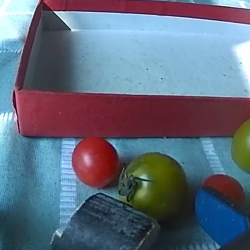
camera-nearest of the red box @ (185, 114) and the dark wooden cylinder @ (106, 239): the dark wooden cylinder
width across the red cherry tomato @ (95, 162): 2.4 cm
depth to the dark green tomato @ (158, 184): 14.9 cm
